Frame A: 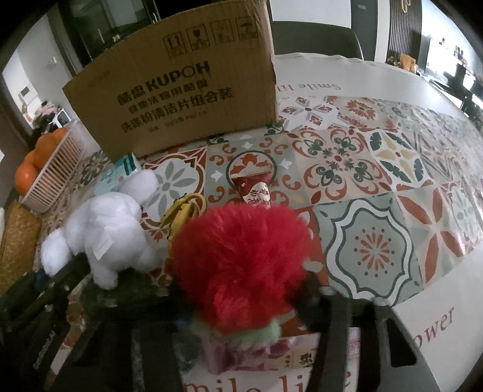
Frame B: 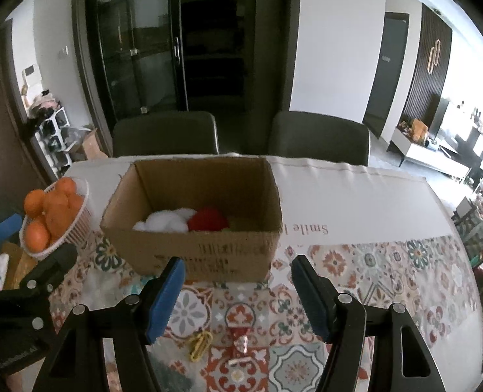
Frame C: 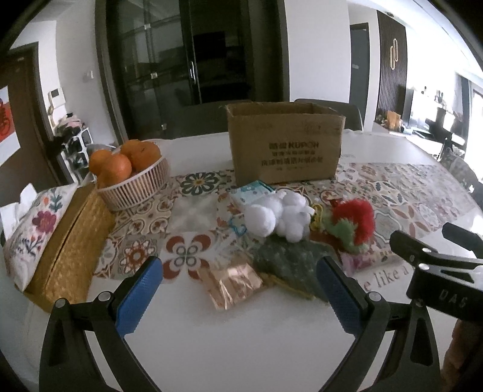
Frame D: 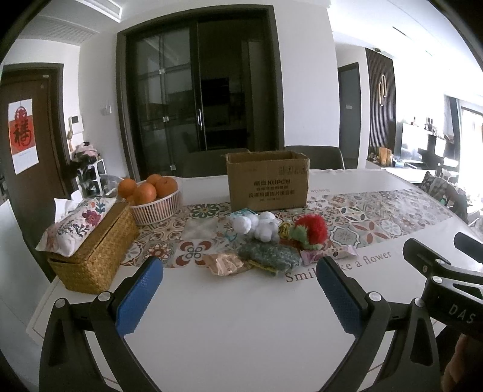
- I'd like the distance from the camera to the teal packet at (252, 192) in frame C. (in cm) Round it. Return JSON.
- {"value_cm": 34}
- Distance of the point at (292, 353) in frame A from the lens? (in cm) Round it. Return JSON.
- {"value_cm": 8}
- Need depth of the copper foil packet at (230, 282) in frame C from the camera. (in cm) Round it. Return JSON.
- {"value_cm": 21}
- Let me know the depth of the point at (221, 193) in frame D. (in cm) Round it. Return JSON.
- {"value_cm": 69}
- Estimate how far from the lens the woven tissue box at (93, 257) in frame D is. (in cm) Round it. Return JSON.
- {"value_cm": 27}
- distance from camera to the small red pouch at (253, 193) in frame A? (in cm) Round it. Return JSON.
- {"value_cm": 14}
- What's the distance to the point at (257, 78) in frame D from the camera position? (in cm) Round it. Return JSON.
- {"value_cm": 150}
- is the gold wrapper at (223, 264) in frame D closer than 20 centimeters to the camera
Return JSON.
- {"value": false}
